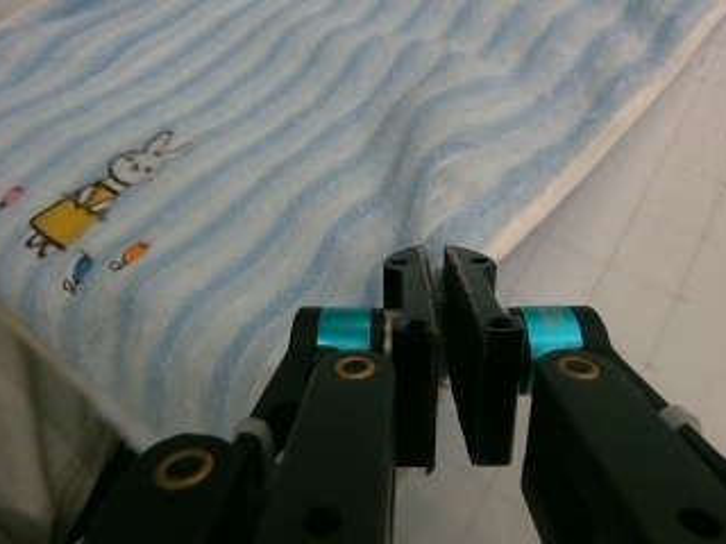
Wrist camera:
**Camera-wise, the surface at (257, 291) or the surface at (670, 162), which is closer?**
surface at (257, 291)

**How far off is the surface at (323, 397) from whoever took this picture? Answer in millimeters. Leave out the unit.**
63

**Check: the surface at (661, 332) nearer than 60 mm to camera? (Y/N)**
N

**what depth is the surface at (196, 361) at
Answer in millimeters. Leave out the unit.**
114

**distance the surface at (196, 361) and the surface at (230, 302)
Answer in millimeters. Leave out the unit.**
16

